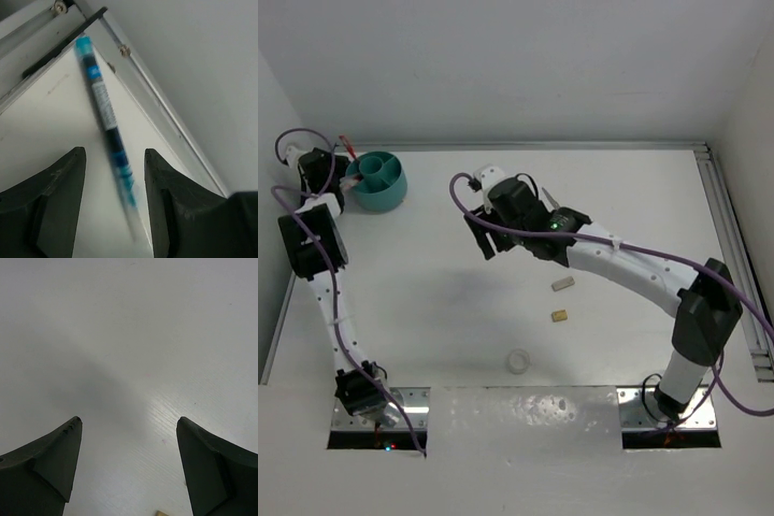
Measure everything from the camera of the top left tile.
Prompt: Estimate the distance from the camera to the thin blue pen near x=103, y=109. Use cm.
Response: Approx. 16.6 centimeters.

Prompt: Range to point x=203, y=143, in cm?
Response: Approx. 31.6 centimeters.

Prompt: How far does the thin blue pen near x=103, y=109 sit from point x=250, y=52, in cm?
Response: Approx. 14.1 centimeters.

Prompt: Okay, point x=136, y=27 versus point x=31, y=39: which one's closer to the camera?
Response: Point x=31, y=39.

